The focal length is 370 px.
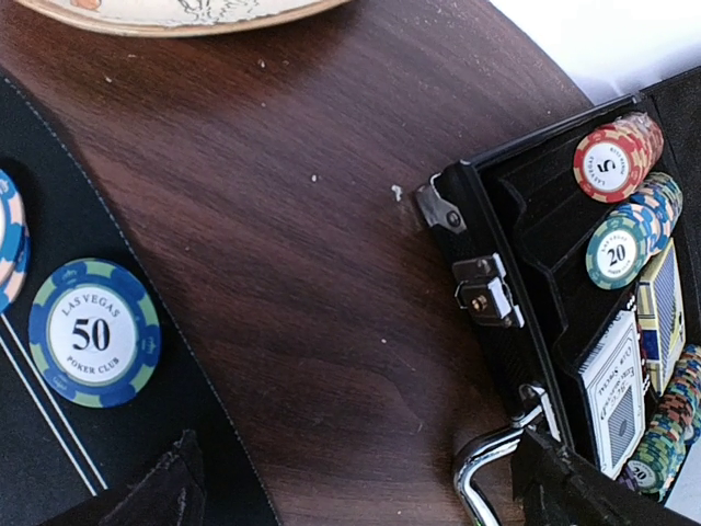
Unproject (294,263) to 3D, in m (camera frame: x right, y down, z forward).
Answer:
(-0.020, 0.001, 0.117)

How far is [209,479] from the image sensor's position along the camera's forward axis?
9.4cm

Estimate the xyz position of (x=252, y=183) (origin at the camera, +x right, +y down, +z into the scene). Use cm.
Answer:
(-3.3, -2.4, 11.4)

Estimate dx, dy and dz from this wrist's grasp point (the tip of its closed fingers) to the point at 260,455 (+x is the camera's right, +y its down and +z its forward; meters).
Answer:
(-0.032, 0.007, 0.012)

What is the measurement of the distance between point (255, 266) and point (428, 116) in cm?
9.5

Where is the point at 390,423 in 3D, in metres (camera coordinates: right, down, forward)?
(0.012, 0.059, 0.124)

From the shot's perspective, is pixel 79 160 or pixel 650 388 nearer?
pixel 79 160

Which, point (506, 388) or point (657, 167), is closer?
point (506, 388)

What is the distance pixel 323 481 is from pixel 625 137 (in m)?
0.214

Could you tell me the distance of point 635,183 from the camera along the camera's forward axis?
15.7 cm

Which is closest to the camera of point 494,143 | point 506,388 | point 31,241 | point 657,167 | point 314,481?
point 31,241

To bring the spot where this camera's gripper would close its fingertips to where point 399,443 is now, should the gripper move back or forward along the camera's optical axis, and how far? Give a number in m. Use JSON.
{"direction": "forward", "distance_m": 0.032}

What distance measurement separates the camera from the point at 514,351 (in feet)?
0.410

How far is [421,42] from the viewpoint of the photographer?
153 millimetres

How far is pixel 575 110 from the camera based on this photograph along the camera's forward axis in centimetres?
20.7

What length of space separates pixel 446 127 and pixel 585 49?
0.500 feet

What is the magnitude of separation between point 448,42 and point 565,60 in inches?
4.52

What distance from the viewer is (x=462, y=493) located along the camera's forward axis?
12.5 cm

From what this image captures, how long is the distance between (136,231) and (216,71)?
0.061 meters

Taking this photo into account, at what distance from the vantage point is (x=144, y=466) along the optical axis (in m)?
0.069

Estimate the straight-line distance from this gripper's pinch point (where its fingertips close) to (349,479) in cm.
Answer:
3.2

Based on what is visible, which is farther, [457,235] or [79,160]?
[457,235]

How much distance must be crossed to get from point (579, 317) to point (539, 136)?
89 mm

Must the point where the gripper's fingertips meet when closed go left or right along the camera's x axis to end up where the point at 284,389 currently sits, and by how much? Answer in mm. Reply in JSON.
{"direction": "left", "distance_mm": 24}

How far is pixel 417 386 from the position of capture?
13.0 centimetres

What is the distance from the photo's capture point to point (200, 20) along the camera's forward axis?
88mm

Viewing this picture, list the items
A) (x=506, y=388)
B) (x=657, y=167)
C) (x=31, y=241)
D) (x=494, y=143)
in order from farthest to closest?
1. (x=657, y=167)
2. (x=494, y=143)
3. (x=506, y=388)
4. (x=31, y=241)
